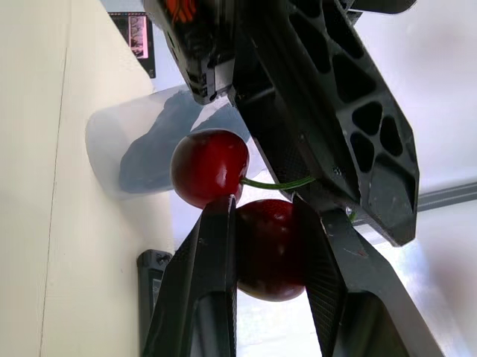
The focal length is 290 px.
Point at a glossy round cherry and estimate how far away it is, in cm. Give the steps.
Position in the image: (209, 163)
Edge pixels: (171, 169), (247, 169)
Span in pixels = 247 − 171 = 76 px
Actual span ≈ 2.9 cm
Depth = focal length × actual span / span in pixels = 290 × 2.9 / 76 = 11.1 cm
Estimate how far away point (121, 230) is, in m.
0.457
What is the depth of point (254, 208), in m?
0.091
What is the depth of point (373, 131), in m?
0.071
